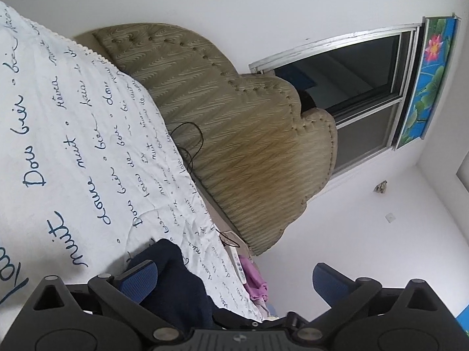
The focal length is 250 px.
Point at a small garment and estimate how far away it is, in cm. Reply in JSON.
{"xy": [257, 287], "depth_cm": 103.3}
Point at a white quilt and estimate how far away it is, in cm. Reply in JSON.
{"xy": [83, 177], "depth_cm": 18.8}
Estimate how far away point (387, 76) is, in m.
1.24
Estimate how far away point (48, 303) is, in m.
0.07
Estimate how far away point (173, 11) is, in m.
0.51
